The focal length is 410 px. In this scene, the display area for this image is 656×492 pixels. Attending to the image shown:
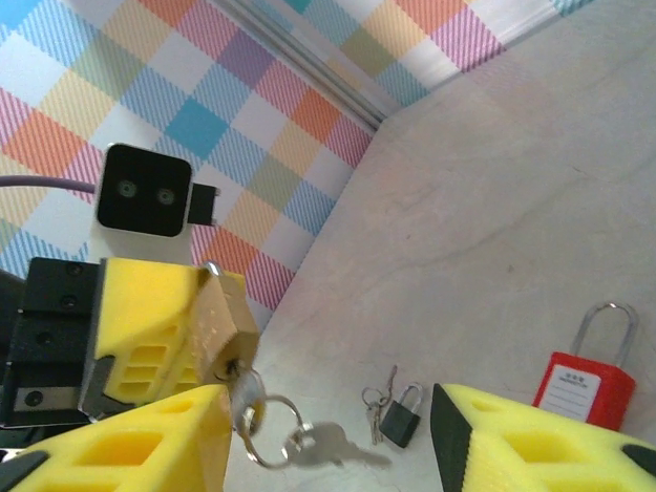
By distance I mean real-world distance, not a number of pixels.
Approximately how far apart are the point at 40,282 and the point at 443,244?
367 millimetres

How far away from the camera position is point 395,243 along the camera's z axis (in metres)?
0.53

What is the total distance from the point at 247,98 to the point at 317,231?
29.7cm

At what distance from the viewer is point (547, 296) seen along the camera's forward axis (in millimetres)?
300

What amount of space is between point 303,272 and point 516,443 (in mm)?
686

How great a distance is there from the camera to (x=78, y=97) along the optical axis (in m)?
0.69

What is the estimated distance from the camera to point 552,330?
28.0 cm

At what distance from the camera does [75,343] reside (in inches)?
6.71

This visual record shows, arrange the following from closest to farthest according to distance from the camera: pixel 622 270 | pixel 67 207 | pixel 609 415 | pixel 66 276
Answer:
1. pixel 66 276
2. pixel 609 415
3. pixel 622 270
4. pixel 67 207

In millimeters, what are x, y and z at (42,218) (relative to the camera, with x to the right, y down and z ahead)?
(-462, -44, 658)

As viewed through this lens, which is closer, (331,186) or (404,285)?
(404,285)

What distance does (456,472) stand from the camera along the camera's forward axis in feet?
0.26

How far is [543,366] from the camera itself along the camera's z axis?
27.1cm

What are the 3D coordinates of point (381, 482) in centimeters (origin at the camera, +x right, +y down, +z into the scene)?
(4.3, 19.0, 32.7)

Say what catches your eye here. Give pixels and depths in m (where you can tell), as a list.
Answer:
- spare key (335,450): 0.395 m
- brass padlock (227,317): 0.109 m
- ring (269,432)

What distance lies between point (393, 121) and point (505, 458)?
2.668ft

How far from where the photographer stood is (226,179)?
78.3 centimetres

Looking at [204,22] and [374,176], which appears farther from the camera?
[204,22]
